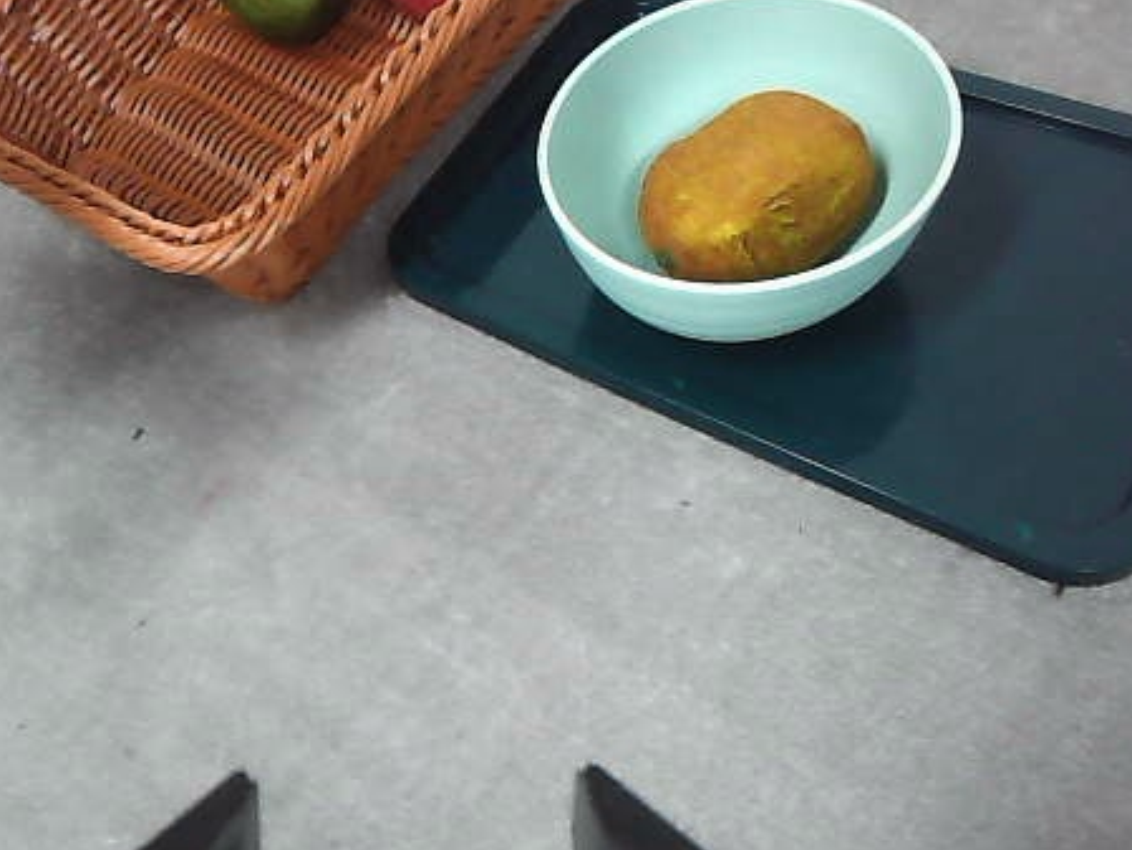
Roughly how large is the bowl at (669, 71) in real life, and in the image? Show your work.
True span ≈ 11.8 cm
Edges: (569, 250), (944, 63)
Span in pixels = √((944 − 569)² + (250 − 63)²) = 419 px
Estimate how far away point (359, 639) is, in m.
0.36
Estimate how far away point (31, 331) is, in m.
0.45
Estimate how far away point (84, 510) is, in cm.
40.5
